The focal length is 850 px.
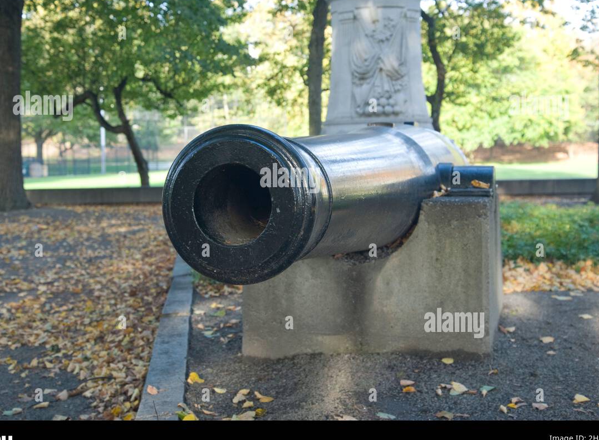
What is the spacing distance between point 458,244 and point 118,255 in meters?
6.92

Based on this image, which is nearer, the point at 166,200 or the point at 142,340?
the point at 166,200

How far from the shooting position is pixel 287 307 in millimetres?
5581

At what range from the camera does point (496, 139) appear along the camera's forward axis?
185 ft

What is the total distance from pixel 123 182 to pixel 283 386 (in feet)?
113

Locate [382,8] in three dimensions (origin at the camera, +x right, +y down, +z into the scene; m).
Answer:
(0.99, -2.54, 10.19)

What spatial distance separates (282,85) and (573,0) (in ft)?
30.5

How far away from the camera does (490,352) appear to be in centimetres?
540

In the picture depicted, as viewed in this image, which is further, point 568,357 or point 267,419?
point 568,357

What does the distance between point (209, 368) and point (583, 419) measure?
2.34 meters

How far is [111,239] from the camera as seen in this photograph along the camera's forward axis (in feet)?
42.8

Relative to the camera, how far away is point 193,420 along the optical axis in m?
4.36

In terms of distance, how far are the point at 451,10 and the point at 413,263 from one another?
1998 centimetres

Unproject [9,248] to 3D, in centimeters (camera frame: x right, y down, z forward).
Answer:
(-400, 39, 1171)

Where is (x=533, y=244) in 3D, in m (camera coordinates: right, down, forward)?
(2.54, 0.27, 9.26)

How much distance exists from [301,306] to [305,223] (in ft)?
6.96

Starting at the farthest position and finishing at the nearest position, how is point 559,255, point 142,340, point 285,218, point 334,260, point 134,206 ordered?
point 134,206 > point 559,255 > point 142,340 > point 334,260 > point 285,218

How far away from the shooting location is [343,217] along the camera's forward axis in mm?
4062

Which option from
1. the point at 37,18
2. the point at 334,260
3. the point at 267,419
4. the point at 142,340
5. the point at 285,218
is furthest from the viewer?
the point at 37,18

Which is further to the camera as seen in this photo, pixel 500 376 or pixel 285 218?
pixel 500 376

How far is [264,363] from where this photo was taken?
558 centimetres

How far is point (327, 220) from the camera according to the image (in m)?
3.84

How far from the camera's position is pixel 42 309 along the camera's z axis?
8.00 metres
